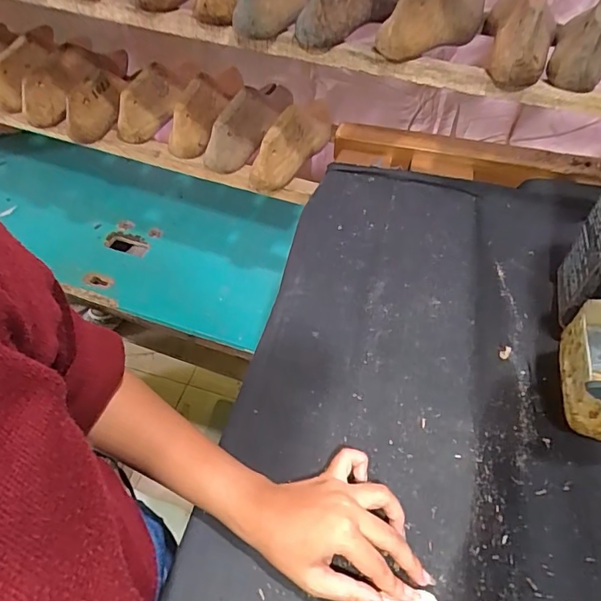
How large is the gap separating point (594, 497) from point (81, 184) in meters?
1.104

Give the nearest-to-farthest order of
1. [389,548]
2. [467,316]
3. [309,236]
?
[389,548], [467,316], [309,236]

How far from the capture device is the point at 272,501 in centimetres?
36.2

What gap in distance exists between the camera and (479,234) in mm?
625

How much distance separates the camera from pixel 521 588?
0.398 metres

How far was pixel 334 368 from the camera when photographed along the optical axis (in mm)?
478

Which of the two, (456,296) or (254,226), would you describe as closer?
(456,296)

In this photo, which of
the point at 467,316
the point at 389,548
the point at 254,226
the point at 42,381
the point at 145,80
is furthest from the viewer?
the point at 254,226

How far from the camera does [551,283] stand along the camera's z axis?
59.1 centimetres

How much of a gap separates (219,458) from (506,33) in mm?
512

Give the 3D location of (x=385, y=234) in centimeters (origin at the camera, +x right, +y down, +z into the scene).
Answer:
(10.7, -8.3, 60.6)

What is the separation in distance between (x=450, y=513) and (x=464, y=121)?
898mm

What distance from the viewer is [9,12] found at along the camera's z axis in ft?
3.168

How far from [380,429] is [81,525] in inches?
11.20

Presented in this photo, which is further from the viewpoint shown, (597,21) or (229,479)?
(597,21)

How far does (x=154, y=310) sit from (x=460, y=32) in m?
0.636

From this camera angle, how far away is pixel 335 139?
760mm

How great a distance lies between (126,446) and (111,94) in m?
0.613

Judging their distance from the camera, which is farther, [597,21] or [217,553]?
[597,21]

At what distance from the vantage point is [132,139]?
74.5 centimetres

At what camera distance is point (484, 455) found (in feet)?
1.467

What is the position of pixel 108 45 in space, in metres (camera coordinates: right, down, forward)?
(-0.399, -0.530, 1.001)

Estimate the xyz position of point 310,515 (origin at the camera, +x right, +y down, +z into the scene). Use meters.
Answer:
(0.007, 0.155, 0.348)
